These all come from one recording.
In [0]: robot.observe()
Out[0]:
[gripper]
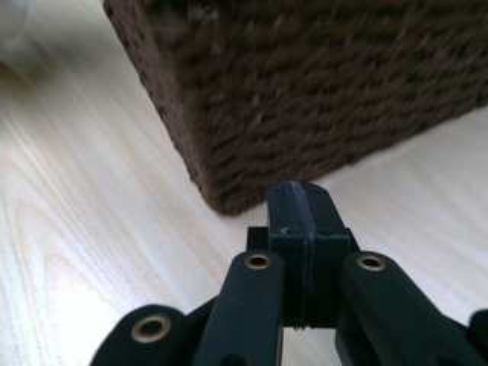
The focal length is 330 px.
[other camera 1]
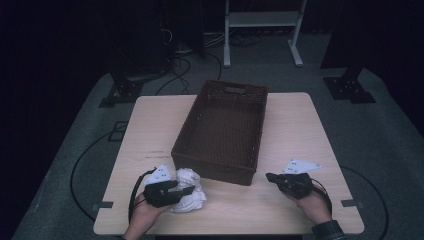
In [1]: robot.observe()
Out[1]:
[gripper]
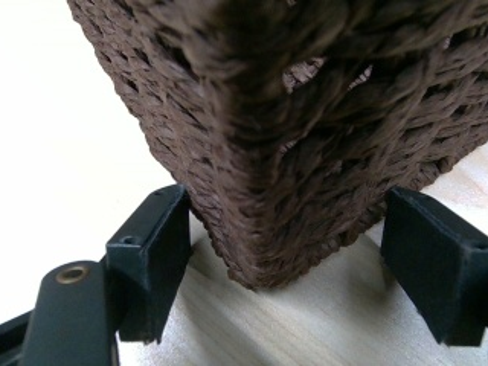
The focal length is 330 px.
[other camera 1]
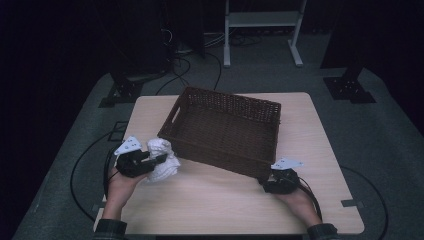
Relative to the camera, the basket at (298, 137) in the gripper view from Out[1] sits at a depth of 40 millimeters.
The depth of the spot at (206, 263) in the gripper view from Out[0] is 162 millimeters.
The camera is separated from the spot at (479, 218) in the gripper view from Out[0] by 167 millimeters.
